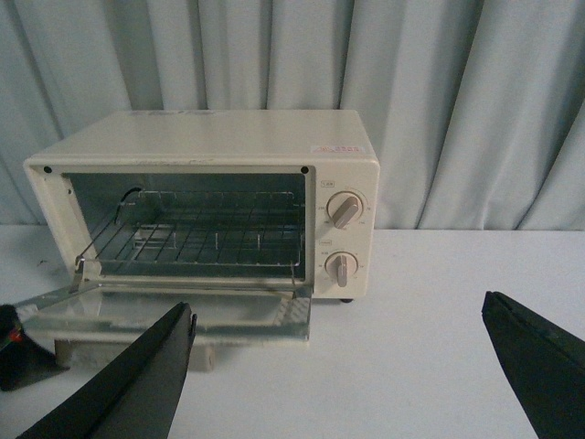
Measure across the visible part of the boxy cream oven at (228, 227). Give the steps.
Actual size ≈ 35.7 cm
Opposite edges: (50, 227), (372, 227)
Apparent size = 372 − 50 = 322 px
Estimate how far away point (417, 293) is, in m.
0.504
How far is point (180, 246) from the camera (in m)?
0.518
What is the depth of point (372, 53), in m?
0.473
